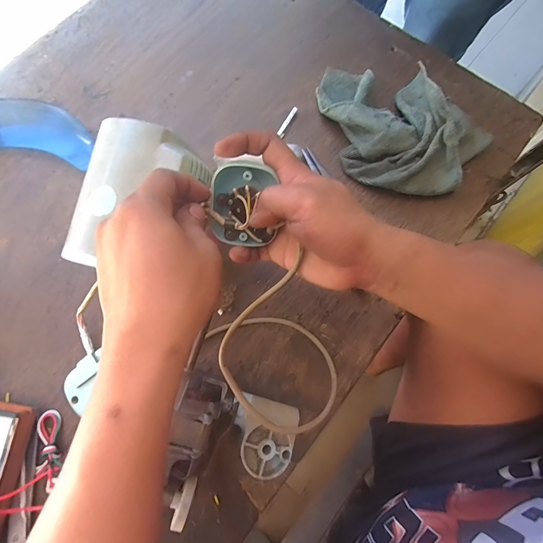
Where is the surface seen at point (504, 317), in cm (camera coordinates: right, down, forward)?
(18.2, 3.6, 24.1)

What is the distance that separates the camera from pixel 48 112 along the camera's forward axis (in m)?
0.41

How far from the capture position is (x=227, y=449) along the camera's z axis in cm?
33.1

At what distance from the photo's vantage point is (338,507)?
51.5cm

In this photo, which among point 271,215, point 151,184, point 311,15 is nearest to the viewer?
point 151,184

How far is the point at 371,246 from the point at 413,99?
31.1cm

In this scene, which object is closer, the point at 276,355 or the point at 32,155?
the point at 276,355

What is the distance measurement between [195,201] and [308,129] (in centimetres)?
25.1

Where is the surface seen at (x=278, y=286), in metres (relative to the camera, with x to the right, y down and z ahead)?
(0.007, 0.013, 0.276)

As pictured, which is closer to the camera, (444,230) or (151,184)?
(151,184)

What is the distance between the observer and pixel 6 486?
297 mm

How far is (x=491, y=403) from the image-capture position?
1.116 feet

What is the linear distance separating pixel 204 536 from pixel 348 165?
1.451 feet

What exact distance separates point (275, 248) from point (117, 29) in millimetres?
458

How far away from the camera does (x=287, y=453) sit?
0.957ft

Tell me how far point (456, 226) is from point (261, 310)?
0.883ft

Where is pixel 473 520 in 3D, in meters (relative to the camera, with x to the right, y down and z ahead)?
(0.174, 0.215, 0.268)

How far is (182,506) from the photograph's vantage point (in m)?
0.26

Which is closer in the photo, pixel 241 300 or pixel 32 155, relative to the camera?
pixel 241 300

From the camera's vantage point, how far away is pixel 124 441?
0.16 m

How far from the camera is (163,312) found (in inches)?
6.78

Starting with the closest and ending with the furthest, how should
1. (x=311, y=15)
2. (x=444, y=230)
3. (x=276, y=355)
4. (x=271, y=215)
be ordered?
(x=271, y=215)
(x=276, y=355)
(x=444, y=230)
(x=311, y=15)

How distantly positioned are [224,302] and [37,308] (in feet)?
0.71
